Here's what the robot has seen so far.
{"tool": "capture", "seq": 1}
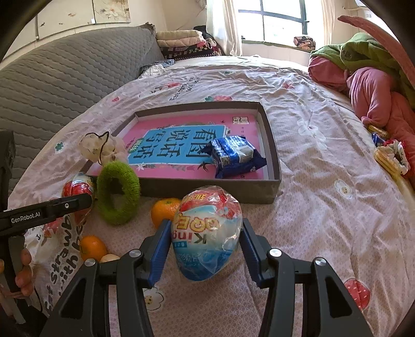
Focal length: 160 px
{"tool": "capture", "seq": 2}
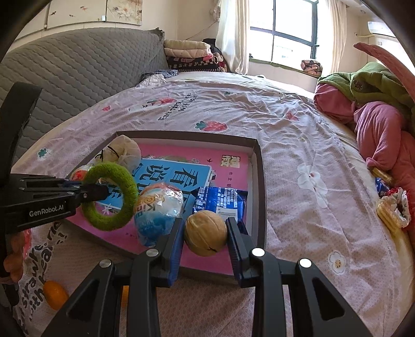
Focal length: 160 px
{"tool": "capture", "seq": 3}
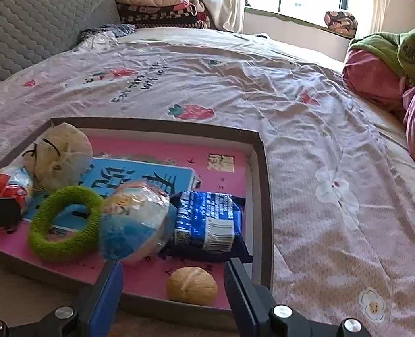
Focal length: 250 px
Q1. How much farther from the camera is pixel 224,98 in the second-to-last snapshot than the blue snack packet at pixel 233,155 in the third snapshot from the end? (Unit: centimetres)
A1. 35.9 centimetres

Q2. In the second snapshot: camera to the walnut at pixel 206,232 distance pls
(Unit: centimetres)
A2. Around 9.9 centimetres

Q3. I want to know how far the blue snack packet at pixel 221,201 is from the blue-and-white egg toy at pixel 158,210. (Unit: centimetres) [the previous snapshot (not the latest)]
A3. Around 6.6 centimetres

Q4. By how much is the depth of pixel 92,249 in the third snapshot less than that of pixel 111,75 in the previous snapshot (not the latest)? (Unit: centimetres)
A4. 56.9 centimetres

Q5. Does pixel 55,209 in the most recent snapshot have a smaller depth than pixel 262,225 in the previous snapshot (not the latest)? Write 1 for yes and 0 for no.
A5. 0

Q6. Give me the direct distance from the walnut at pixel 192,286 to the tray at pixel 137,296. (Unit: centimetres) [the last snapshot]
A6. Around 3.3 centimetres

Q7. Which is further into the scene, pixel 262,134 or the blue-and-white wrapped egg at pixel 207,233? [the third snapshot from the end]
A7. Pixel 262,134

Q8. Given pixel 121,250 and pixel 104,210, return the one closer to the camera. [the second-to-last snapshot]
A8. Pixel 121,250

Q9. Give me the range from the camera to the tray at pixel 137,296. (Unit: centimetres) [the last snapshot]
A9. Around 12.4 centimetres

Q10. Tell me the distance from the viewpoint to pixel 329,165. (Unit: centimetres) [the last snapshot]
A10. Around 32.1 centimetres

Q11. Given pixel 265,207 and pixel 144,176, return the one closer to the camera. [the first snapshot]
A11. Pixel 265,207

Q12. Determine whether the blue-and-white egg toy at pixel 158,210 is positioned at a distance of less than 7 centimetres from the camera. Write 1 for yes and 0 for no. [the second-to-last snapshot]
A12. 0

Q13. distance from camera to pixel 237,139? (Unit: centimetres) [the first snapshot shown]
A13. Around 20.8 centimetres

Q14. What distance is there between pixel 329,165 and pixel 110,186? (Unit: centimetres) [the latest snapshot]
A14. Around 28.6 centimetres

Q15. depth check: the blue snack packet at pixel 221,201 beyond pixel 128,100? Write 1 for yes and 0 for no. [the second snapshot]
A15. 0

